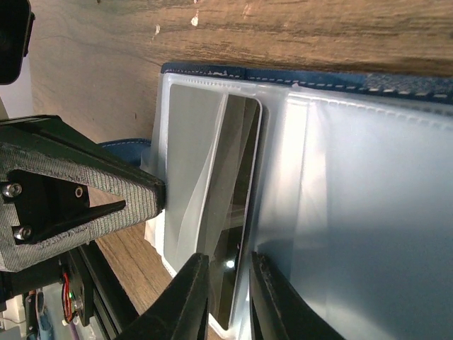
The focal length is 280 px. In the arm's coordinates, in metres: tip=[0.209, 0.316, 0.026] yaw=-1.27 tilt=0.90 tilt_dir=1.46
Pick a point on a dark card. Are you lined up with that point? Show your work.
Dark card: pixel (237, 213)
Spot straight below the gripper: (237, 266)
Offset right in the image ≈ 0.001 m
Offset up in the image ≈ 0.020 m
Image right, in the arm's axes = (cos(yaw), sin(yaw)) = (cos(-1.27), sin(-1.27)) = (0.296, -0.955)
Image up, in the arm's axes = (-sin(yaw), cos(yaw)) = (0.955, 0.296)
Move = offset right · image right + offset up · image up = 0.001 · (0.296, -0.955) + 0.020 · (0.955, 0.296) = (0.019, 0.005) m
Goal = tip + move = (0.209, 0.316) + (0.019, 0.005) = (0.228, 0.321) m
Length of the move = √(0.019² + 0.005²) = 0.01965 m
Lined up (within 0.02 m)? 0.01965 < 0.02, so yes
